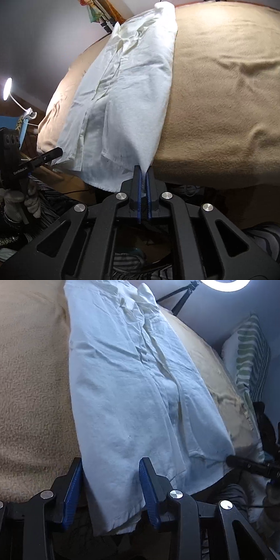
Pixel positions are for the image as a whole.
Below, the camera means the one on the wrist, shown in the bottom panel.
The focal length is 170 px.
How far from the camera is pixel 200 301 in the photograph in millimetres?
634

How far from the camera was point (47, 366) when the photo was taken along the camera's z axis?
13.0 cm

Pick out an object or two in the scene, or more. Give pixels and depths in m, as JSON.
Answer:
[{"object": "white shirt", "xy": [133, 388], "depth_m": 0.161}]

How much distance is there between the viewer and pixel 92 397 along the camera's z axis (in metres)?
0.126

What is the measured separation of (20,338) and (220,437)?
0.867ft

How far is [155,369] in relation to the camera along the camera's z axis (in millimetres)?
218

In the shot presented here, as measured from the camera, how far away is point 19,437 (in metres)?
0.092

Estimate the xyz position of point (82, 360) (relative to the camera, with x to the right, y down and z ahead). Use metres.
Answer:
(-0.049, -0.053, 0.137)

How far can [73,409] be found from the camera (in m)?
0.116

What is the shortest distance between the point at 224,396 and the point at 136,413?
39.5cm

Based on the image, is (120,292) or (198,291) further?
(198,291)

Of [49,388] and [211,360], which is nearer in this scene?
[49,388]

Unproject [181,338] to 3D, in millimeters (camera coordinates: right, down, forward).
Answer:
(126, -235, 448)

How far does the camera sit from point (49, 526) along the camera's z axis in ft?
0.187

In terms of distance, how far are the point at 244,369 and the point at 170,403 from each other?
86.6 cm

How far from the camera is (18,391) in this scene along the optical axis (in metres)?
0.102

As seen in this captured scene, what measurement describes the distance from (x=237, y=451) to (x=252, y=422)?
16.94 inches

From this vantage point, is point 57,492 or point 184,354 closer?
point 57,492
